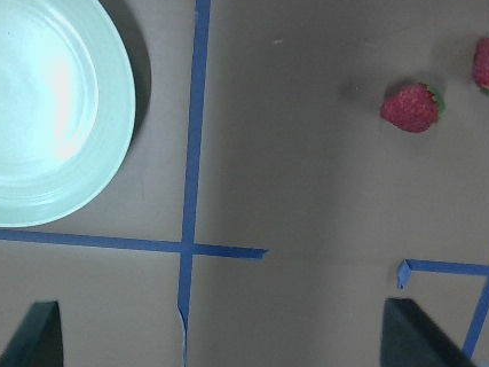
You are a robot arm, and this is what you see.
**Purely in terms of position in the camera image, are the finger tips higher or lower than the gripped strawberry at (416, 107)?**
lower

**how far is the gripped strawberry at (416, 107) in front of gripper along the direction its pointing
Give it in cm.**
~19.2 cm

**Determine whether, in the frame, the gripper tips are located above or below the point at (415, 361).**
above

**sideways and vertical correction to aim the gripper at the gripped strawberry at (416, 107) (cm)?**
13.1 cm to the right, 4.8 cm up

